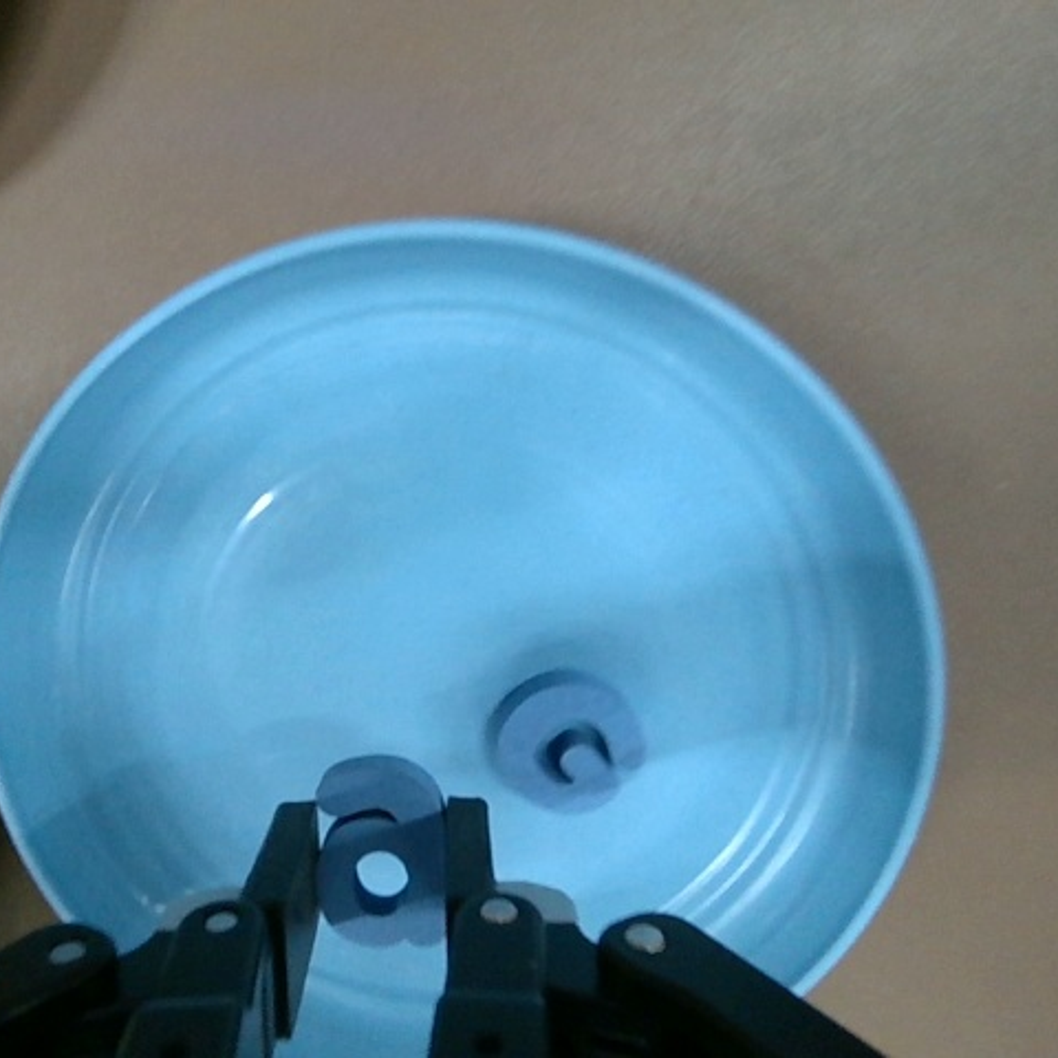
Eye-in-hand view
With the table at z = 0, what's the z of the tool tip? The tips are 2 inches up.
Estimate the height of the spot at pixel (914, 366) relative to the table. Its height is 0 inches.
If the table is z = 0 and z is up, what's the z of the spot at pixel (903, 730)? It's 1 inch up.
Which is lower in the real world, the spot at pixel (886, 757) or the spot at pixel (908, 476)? It's the spot at pixel (908, 476).
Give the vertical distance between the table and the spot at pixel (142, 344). Its height is 1 inch.
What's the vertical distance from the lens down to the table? The camera is at 7 inches.
